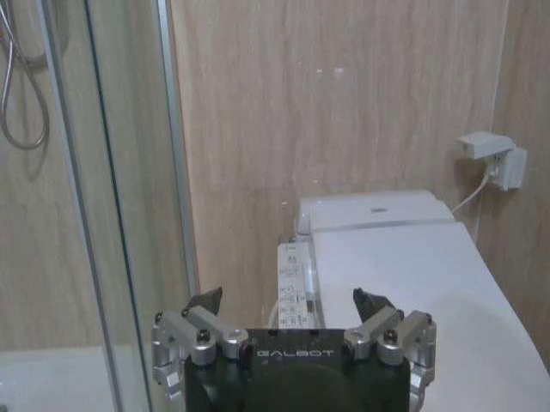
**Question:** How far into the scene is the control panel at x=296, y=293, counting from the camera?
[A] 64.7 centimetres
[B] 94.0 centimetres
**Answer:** A

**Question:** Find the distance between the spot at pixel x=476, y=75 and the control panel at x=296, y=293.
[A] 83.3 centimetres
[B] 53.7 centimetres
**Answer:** A

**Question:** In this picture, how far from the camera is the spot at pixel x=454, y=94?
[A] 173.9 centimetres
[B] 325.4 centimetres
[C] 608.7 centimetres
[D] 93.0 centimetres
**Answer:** D

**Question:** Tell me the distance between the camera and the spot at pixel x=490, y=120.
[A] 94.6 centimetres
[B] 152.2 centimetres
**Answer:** A

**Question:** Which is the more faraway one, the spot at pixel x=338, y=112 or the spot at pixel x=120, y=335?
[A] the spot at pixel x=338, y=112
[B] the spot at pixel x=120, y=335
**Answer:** A

